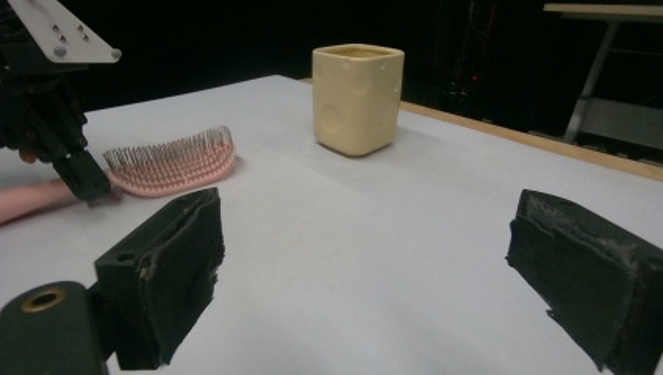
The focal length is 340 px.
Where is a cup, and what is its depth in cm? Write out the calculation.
Position in the image: (357, 97)
Endpoints: (312, 97), (400, 104)
Span in pixels = √((400 - 312)² + (104 - 97)²) = 88 px
Real span ≈ 9.8 cm
Distance from the camera = focal length · real span / span in pixels = 340 · 9.8 / 88 = 37.9 cm
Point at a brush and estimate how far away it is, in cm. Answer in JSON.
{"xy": [171, 166], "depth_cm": 33.9}
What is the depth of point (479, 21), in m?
1.89
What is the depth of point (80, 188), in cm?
28.0
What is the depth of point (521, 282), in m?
0.23
